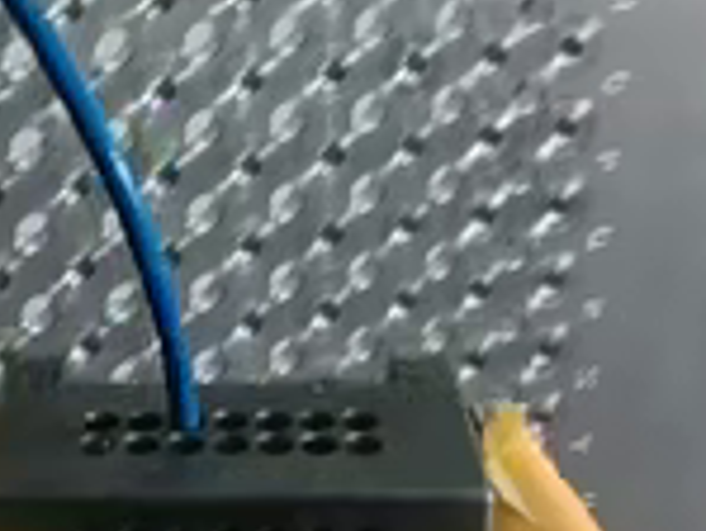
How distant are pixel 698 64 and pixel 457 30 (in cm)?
6.5

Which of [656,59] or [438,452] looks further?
[656,59]

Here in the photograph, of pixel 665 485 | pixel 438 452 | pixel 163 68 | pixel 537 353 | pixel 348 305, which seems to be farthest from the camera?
pixel 665 485

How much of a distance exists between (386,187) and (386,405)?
8.58 inches

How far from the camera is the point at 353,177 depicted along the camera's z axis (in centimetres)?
33.7

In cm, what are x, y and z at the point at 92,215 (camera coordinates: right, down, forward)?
(-5.9, -1.1, 31.7)

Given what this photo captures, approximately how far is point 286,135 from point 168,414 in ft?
0.688

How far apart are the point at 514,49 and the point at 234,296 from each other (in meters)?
0.087

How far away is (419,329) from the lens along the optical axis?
0.360 metres

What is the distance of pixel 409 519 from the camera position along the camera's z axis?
0.115 meters

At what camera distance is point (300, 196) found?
33.6 cm

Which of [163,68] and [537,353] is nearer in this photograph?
[163,68]

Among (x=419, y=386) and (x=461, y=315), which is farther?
(x=461, y=315)

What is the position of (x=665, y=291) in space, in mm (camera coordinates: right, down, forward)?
(81, 7, 382)

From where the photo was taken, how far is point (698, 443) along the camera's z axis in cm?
40.7

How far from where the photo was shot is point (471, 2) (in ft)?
1.086

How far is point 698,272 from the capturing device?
38.4cm

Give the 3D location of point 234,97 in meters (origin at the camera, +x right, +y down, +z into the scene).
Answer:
(-0.027, -0.038, 0.320)

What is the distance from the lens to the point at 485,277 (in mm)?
362

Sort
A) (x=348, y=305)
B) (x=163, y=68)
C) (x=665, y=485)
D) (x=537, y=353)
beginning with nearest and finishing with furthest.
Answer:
(x=163, y=68) → (x=348, y=305) → (x=537, y=353) → (x=665, y=485)

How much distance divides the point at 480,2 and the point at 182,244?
8.8 cm

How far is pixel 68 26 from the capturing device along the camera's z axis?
0.981ft
